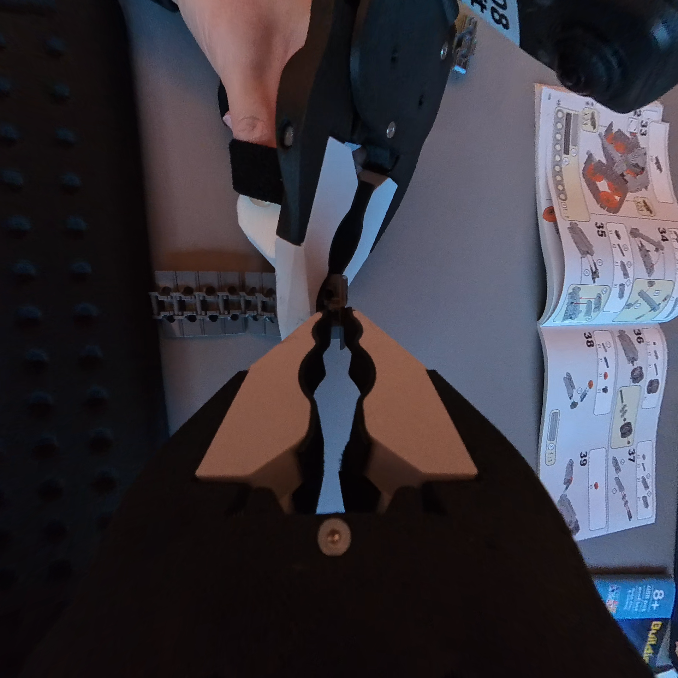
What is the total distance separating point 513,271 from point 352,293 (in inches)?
5.13

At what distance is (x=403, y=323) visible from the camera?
20.4cm

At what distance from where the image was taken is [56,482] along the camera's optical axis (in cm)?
14.4

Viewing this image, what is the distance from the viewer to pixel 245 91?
0.386 feet

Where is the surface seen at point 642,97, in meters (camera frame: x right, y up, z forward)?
(0.086, 0.069, 0.081)

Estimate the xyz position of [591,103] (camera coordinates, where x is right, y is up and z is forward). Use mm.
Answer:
(200, 187, 226)

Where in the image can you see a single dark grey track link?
(339, 330)

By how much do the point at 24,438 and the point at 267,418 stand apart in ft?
0.500

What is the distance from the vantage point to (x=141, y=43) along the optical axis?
0.163 metres

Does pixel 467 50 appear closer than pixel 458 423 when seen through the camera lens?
No

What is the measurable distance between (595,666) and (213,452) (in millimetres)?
73

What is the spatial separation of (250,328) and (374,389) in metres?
0.117

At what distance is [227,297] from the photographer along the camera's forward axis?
0.169 meters

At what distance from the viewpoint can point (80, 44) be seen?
0.141m

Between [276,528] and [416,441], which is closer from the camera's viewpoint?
[276,528]

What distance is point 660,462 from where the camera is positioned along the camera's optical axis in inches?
10.17

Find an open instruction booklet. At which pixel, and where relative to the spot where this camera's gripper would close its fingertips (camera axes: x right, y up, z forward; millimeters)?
[601, 330], offset (219, -6, 82)

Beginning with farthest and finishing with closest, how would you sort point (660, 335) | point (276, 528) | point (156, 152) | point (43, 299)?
point (660, 335), point (156, 152), point (43, 299), point (276, 528)

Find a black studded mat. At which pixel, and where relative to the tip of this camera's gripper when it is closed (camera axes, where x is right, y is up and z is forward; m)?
(55,293), offset (-0.140, 0.009, -0.012)

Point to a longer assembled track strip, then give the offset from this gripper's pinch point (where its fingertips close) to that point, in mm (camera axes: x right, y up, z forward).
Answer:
[210,304], offset (-74, 7, 16)

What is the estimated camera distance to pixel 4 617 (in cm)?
14.2

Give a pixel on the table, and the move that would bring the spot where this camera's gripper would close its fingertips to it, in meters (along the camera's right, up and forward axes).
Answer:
(458,293), offset (0.091, 0.021, 0.059)
